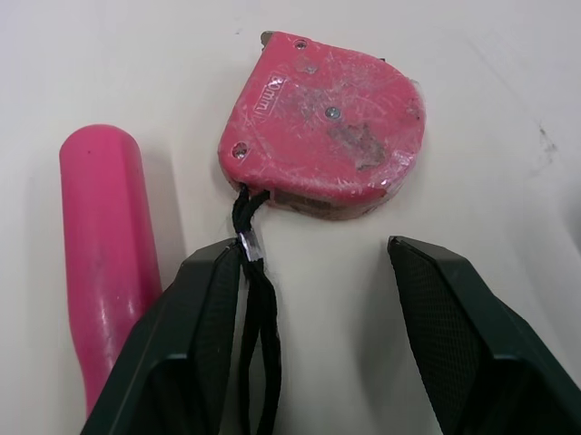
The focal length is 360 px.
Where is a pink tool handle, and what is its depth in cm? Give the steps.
Position in the image: (101, 264)
Endpoints: (66, 273), (157, 264)
Size in the image = sqrt((157 - 66)**2 + (273 - 264)**2) = 91 px
True size ~ 2.2 cm
Depth = focal length * true size / size in the image = 360 * 2.2 / 91 = 8.7 cm
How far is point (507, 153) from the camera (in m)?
0.115
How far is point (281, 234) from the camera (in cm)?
10.4
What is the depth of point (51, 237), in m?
0.107
